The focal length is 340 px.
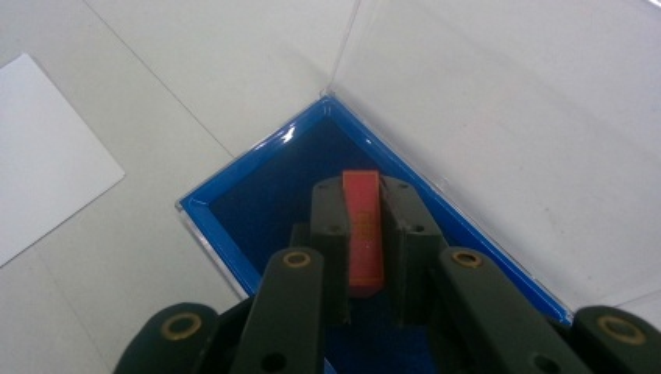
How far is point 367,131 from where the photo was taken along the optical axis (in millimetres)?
148

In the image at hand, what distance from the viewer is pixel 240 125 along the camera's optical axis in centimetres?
17.1

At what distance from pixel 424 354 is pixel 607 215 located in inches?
4.25

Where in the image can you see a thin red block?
(362,229)

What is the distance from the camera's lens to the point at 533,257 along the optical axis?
14.4 cm

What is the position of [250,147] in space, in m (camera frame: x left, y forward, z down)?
(0.039, 0.166, -0.020)

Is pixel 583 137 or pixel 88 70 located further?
pixel 88 70

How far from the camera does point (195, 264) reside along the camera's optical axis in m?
0.14

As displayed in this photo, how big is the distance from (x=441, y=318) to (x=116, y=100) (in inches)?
7.43

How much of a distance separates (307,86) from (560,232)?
139 mm

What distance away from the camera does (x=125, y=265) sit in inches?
5.69

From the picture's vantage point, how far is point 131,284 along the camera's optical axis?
142 millimetres

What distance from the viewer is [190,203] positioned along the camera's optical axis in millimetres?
138

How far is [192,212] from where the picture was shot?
0.14 m

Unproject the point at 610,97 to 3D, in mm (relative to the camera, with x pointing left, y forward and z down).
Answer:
(-147, 175, -47)

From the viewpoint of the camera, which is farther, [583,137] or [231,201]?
[583,137]

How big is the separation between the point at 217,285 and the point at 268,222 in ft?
0.12

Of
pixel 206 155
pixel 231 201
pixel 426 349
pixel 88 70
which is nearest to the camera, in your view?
pixel 426 349
